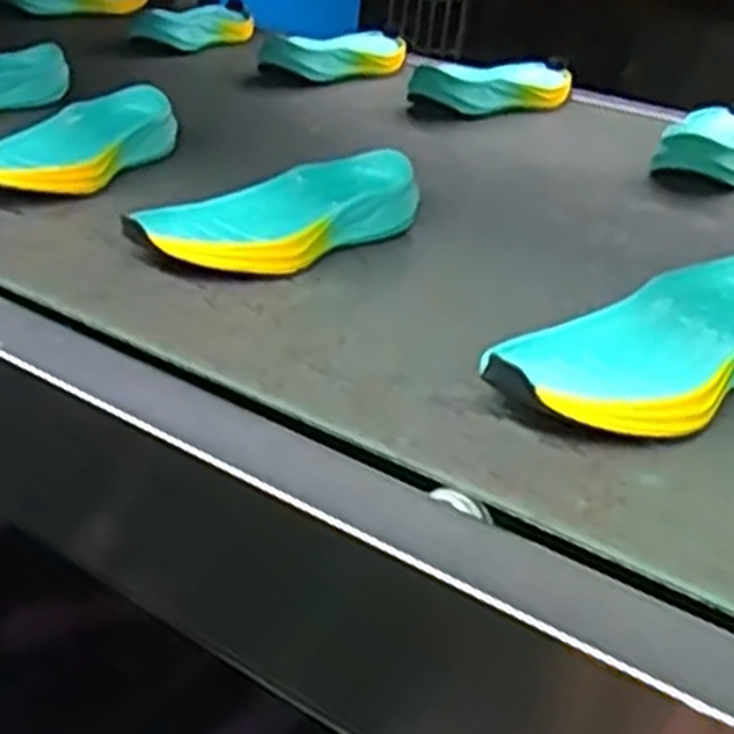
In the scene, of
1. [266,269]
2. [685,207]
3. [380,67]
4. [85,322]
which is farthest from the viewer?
[380,67]

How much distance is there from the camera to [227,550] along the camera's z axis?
736mm

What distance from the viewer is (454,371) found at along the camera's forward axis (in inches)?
21.33

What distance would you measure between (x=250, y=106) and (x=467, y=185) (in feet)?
0.81

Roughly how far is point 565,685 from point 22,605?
0.54 metres

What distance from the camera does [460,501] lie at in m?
0.45

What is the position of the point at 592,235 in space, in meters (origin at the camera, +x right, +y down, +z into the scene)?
(0.155, -0.090, 0.755)

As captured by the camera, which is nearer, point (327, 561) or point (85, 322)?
point (85, 322)

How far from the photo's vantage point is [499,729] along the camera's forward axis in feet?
2.34

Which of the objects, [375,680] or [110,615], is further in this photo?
[110,615]

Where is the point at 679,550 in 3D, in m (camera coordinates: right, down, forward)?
(0.117, 0.069, 0.421)

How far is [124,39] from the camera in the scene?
1.18 metres

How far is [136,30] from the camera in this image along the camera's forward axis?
1.19 metres

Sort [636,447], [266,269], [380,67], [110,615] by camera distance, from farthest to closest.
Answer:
[380,67] → [110,615] → [266,269] → [636,447]

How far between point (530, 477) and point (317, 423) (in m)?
0.09

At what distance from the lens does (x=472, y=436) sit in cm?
48.8

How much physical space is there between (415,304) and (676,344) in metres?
0.14

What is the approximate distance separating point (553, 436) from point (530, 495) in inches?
2.21

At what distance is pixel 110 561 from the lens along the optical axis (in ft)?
2.38

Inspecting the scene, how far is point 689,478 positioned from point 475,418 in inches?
3.74

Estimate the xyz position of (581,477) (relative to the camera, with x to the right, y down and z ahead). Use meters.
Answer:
(0.089, 0.046, 0.465)

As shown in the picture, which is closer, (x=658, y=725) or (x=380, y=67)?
(x=658, y=725)

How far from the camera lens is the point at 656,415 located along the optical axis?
48.9cm
